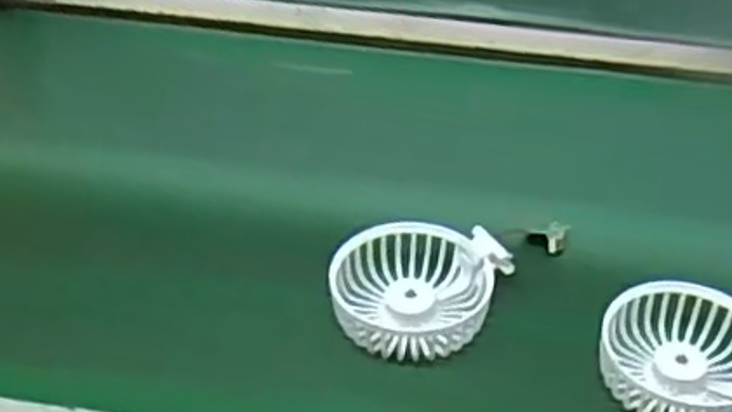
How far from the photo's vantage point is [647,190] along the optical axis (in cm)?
122.1

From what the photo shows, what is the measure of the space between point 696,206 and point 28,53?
0.763 metres

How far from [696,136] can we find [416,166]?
1.086 ft

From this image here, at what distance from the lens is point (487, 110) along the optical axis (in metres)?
1.222

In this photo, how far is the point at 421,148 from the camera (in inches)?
48.13

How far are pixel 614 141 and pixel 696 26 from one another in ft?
1.304

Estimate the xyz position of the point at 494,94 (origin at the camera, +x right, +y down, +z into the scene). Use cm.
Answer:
(15.4, -13.2, 121.8)

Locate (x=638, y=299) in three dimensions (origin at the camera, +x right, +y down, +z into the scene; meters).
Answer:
(0.151, 0.052, 0.553)

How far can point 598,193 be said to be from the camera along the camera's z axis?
1243mm

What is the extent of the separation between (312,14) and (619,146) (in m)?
0.528

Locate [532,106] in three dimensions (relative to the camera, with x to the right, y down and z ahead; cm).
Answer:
(20.1, -11.8, 122.3)

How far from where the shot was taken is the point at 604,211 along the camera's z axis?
4.090ft

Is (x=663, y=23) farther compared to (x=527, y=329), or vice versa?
(x=527, y=329)

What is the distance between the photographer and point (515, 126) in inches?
48.24

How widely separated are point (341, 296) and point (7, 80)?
411 mm

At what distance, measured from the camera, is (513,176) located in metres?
1.254

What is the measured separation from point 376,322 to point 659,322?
0.511ft

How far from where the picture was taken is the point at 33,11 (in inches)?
33.34

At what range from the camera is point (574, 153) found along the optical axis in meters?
1.237
